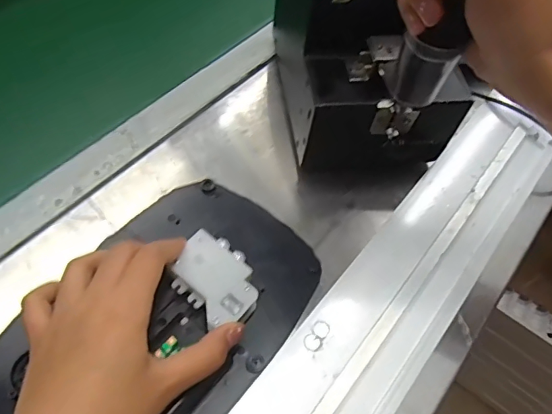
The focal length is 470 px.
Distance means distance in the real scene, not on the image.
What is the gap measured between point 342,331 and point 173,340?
10.7 centimetres

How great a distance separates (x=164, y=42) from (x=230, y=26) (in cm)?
9.2

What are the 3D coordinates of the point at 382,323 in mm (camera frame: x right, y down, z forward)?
(70, 76, 306)

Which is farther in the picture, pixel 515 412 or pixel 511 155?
pixel 515 412

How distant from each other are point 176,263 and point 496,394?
93.5 centimetres

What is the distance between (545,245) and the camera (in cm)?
76.4

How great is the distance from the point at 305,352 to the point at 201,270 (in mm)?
86

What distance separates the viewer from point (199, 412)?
285mm

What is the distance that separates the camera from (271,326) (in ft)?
1.047

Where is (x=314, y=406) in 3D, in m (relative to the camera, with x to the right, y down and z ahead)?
(0.023, 0.118, 0.278)

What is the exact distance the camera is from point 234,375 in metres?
0.298

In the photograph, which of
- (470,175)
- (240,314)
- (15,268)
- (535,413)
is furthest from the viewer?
(535,413)

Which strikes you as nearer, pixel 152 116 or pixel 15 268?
pixel 15 268

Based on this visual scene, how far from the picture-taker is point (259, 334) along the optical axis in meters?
0.317

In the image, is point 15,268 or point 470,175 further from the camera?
point 470,175

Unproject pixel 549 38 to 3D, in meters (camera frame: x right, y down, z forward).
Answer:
(0.132, -0.081, 0.228)

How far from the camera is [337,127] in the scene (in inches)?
16.30

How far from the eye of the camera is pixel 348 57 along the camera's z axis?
36.2 cm

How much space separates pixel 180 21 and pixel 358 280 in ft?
1.557

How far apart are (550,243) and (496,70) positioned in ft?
2.019

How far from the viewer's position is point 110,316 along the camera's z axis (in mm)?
251

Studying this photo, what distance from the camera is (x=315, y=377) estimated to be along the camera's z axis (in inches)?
11.31

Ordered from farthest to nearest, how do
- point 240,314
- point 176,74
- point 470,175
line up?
1. point 176,74
2. point 470,175
3. point 240,314
